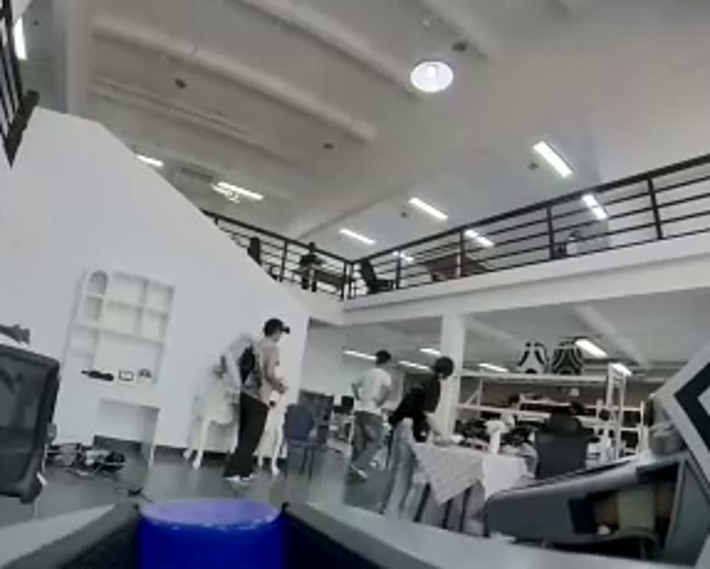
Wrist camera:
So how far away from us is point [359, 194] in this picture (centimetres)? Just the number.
804.0

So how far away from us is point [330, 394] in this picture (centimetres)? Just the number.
733.5

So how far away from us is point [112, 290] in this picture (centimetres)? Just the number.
333.6

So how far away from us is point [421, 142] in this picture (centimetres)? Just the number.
714.1

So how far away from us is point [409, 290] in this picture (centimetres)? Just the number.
625.1

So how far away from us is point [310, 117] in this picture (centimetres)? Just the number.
725.0

